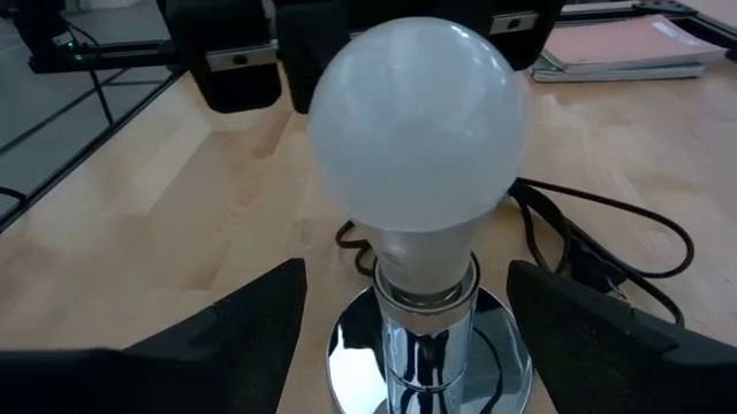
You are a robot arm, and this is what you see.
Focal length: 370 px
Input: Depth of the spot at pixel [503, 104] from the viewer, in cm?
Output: approximately 7.8 centimeters
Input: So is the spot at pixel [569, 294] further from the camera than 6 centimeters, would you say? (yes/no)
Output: yes
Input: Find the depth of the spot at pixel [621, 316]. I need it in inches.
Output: approximately 2.8 inches
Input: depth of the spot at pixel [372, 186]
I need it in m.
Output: approximately 0.083 meters
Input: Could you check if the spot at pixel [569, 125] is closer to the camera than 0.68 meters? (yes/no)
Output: yes
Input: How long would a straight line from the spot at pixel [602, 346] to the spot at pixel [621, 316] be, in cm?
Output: approximately 0.7 centimeters
